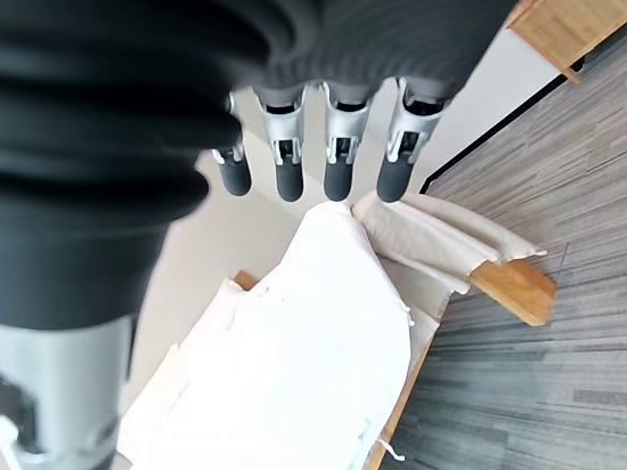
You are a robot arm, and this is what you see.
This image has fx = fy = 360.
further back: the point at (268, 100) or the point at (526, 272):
The point at (526, 272).
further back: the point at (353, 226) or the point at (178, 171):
The point at (353, 226).
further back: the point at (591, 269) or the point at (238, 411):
The point at (591, 269).
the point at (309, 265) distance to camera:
82.7 cm.
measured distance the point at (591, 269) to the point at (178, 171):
112.2 cm.
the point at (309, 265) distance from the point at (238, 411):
34.3 cm.
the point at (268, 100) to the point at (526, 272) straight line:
101.0 cm.
